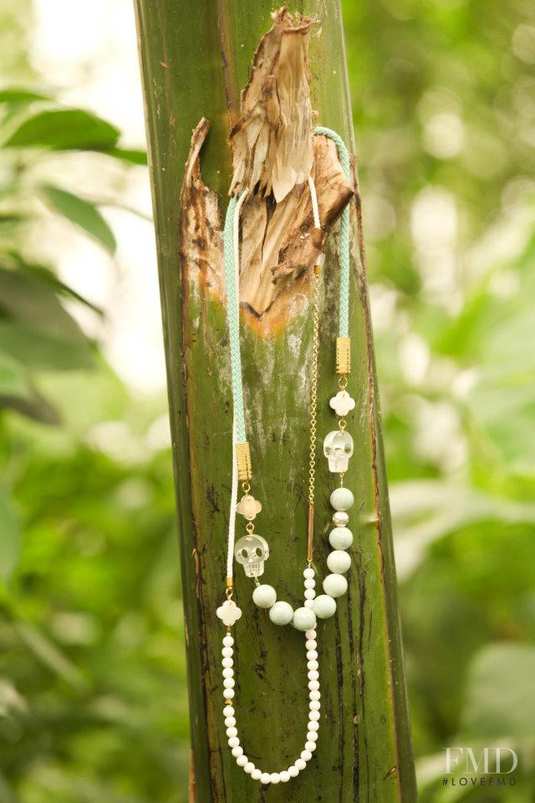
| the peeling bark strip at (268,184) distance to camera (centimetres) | 65.9 |
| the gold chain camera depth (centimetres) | 67.4 |
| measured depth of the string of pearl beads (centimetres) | 66.4 |
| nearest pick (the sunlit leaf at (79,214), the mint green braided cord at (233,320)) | mint green braided cord |
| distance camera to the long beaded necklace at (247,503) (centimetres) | 66.6 |
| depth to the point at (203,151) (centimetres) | 67.0 |
